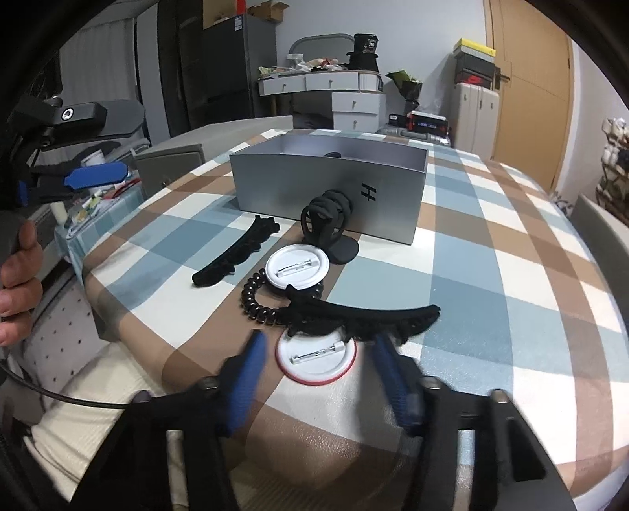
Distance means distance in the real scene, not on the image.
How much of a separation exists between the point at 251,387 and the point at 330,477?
5.3 cm

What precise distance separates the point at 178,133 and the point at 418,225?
9.691 feet

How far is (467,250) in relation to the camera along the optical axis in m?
0.186

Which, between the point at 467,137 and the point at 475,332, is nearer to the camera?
the point at 475,332

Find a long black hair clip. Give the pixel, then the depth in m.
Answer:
(362, 317), 0.125 m

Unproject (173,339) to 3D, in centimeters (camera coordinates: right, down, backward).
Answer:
(-9.2, 4.2, -12.7)

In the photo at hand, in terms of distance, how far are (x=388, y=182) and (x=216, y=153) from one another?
0.436 metres

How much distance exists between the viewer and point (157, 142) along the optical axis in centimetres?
218.1

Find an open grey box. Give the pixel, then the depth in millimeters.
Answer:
(295, 185), 201 millimeters

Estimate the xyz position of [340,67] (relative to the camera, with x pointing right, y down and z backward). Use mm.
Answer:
(139, -1481, -1284)

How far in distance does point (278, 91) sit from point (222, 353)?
199.6 centimetres

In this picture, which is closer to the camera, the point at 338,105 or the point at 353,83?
the point at 353,83

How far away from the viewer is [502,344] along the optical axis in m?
0.116

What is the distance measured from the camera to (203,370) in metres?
0.114

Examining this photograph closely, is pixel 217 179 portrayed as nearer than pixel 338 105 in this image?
Yes

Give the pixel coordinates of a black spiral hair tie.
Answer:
(254, 305)

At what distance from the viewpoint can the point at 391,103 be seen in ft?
5.146

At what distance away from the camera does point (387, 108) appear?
1613 mm

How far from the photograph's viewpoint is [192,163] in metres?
0.443

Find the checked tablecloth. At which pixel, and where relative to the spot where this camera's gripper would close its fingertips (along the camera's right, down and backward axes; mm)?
(491, 275), offset (137, -34, -32)

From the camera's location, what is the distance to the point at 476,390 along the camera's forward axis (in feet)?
0.323
